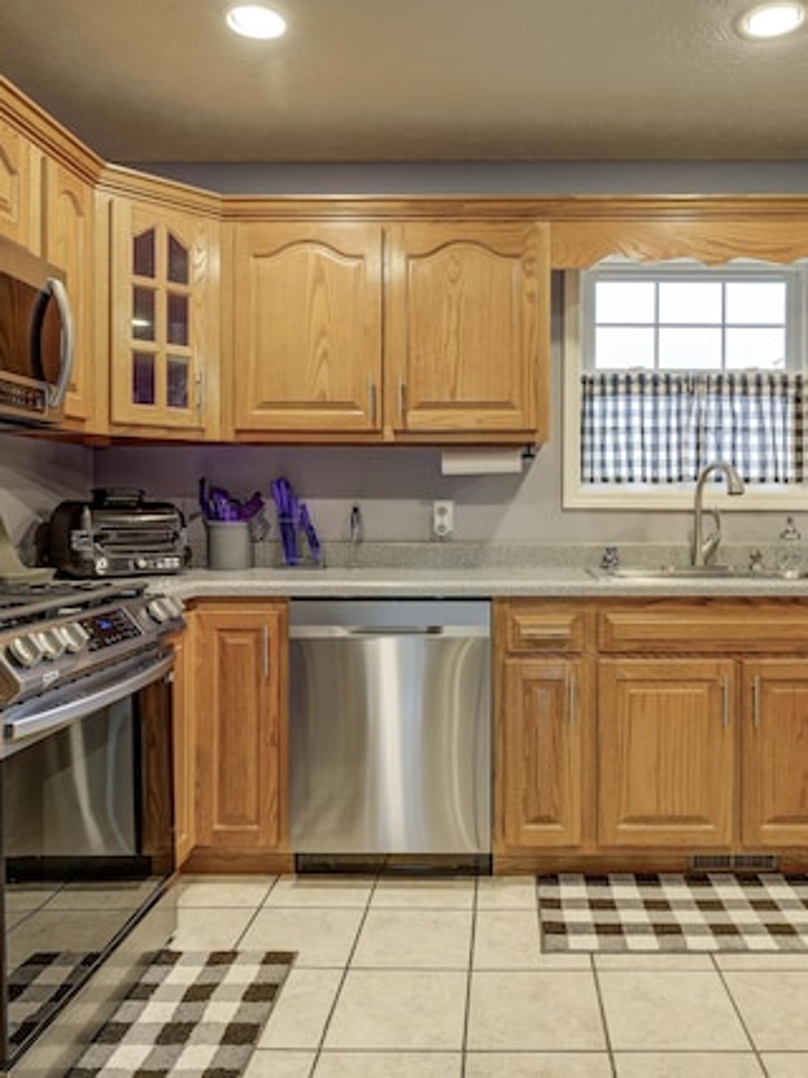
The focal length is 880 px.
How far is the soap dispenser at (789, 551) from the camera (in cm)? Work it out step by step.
Edges: (787, 516), (789, 579)
Real size ≈ 23.1 cm
Size in the image = √((789 − 787)² + (579 − 516)²) = 63 px
Depth = focal length × real size ÷ size in the image = 880 × 23.1 ÷ 63 = 322.7 cm
